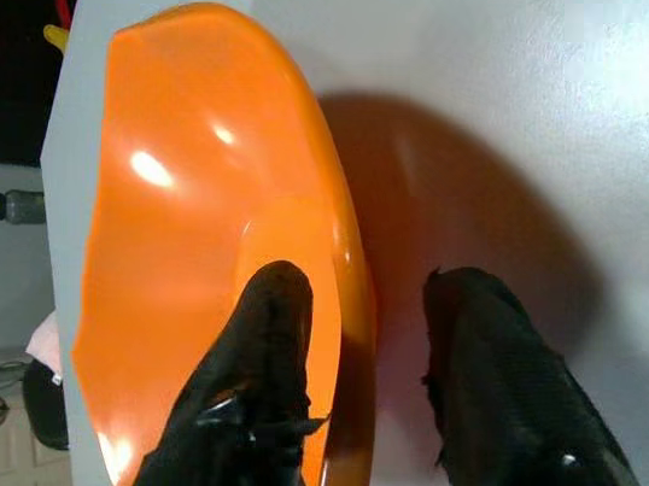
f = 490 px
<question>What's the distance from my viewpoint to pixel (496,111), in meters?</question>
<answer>Estimated at 0.112 m.</answer>
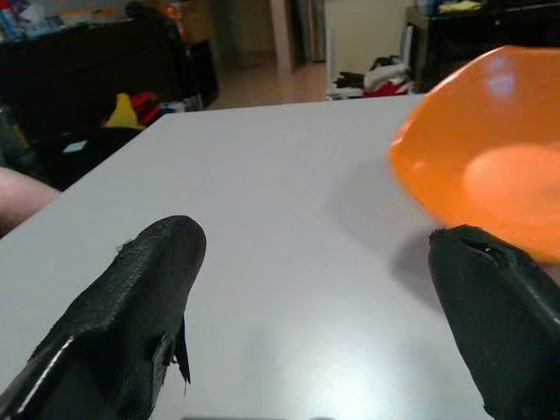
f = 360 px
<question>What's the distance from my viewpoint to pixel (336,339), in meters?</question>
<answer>Estimated at 0.229 m.</answer>
